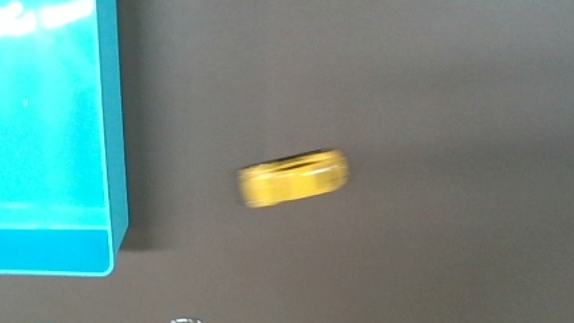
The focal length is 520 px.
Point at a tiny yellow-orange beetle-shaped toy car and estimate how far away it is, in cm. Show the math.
Location: (294, 179)
Edge pixels: (239, 190), (347, 166)
Size in pixels = √((347 − 239)² + (190 − 166)²) = 111 px
Real size ≈ 12.6 cm
Depth = focal length × real size / size in pixels = 520 × 12.6 / 111 = 59.0 cm
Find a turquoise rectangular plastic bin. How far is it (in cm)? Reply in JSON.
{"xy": [110, 104], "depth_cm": 53.2}
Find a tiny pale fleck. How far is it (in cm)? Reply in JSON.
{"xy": [183, 322], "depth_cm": 64.7}
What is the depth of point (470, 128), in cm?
57.5
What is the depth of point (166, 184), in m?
0.603
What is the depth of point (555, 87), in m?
0.561
